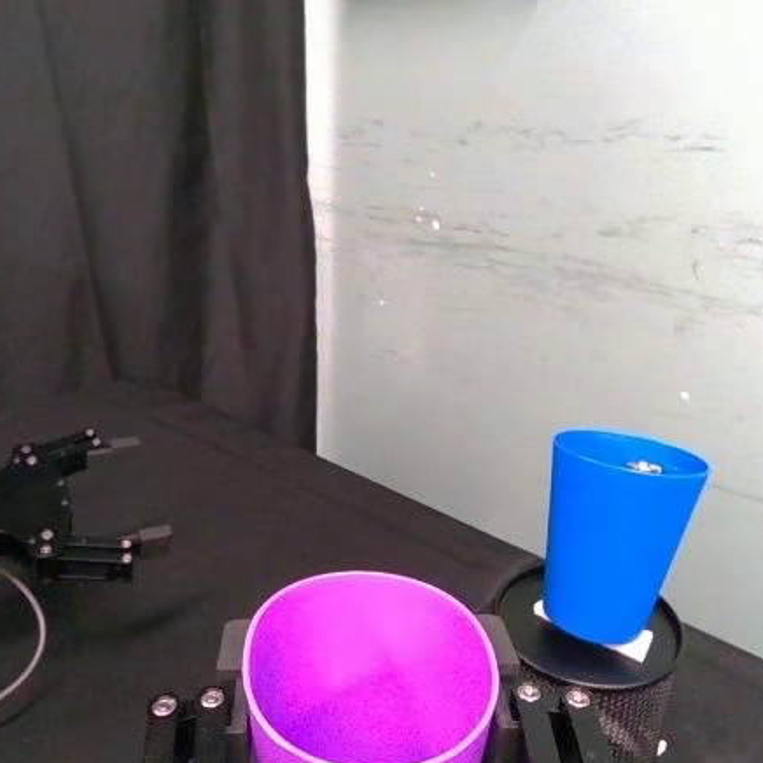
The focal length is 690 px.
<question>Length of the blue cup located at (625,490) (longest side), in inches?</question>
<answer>3.6 in</answer>
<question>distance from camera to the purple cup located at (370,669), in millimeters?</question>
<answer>167 mm</answer>
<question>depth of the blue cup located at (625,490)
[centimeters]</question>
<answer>27.0 cm</answer>
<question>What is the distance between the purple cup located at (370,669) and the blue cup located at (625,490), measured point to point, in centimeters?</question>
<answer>15.4 cm</answer>
